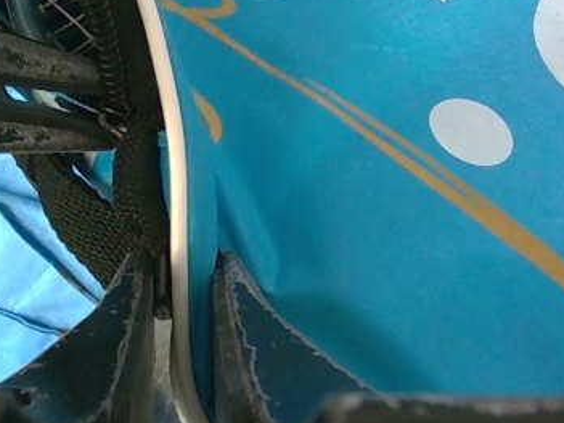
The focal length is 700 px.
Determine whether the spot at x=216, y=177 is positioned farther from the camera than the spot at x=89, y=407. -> Yes.
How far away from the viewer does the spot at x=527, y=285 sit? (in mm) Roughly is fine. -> 161 millimeters.
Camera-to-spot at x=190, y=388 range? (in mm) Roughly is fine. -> 127 millimeters.
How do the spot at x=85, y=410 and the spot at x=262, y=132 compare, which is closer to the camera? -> The spot at x=85, y=410.
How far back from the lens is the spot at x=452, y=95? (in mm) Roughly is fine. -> 185 millimeters.
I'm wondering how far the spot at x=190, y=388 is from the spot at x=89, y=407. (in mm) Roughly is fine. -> 61 millimeters.
